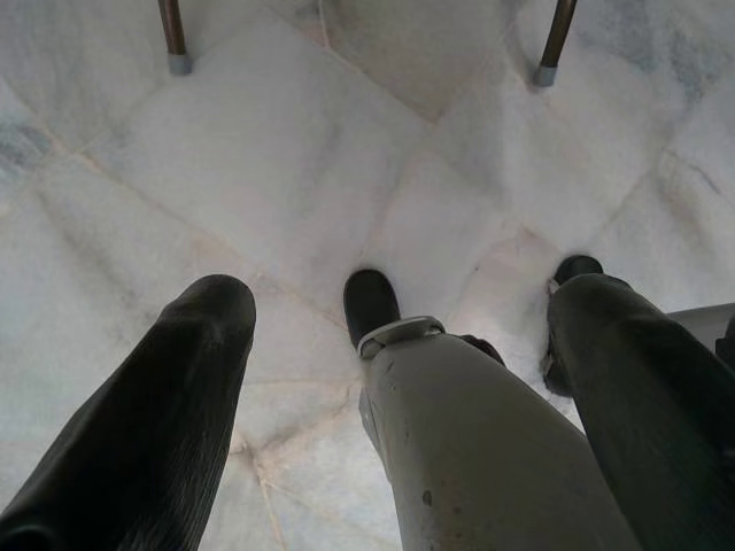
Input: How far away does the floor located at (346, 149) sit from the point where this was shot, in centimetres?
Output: 59.6
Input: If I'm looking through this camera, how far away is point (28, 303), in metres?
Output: 0.590
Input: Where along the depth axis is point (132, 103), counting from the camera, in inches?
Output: 22.7
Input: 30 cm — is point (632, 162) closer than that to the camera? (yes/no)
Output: no
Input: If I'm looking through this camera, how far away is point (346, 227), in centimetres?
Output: 60.2
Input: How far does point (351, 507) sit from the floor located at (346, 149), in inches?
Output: 18.6
